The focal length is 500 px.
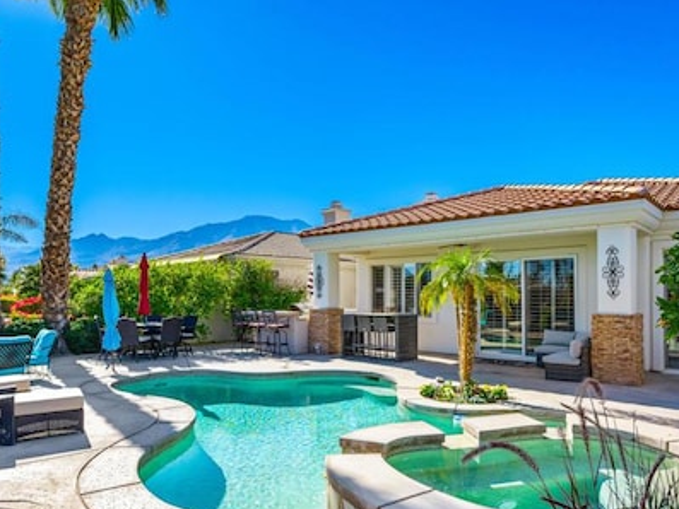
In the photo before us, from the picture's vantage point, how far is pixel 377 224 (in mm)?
16172

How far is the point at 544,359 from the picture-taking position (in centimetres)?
1241

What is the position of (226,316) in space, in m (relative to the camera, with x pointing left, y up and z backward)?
(4.76, -2.74, -21.23)

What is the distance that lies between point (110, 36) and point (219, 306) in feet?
34.2

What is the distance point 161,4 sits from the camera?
17.5m

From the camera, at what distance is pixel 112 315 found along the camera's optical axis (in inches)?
577

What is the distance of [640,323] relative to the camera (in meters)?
11.3

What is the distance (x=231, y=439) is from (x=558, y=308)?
10917 mm

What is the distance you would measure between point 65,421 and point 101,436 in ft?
2.18

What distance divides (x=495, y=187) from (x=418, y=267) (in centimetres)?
451

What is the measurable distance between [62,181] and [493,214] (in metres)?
13.7

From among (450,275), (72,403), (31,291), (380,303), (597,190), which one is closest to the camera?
(72,403)

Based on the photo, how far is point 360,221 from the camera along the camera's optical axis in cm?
1763

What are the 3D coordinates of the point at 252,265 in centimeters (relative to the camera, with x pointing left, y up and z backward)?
(374, -57, -2185)

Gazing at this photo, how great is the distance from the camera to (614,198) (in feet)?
36.5

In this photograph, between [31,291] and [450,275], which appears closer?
[450,275]

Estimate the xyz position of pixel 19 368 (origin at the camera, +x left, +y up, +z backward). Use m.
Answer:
(7.58, -2.75, -11.92)

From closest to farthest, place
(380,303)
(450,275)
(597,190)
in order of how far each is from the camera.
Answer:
1. (450,275)
2. (597,190)
3. (380,303)

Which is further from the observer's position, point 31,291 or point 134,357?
point 31,291

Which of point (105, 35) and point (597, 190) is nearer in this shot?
point (597, 190)

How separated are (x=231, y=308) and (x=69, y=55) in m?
10.3

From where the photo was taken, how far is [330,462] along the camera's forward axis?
17.9 ft

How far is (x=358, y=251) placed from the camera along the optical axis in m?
18.0
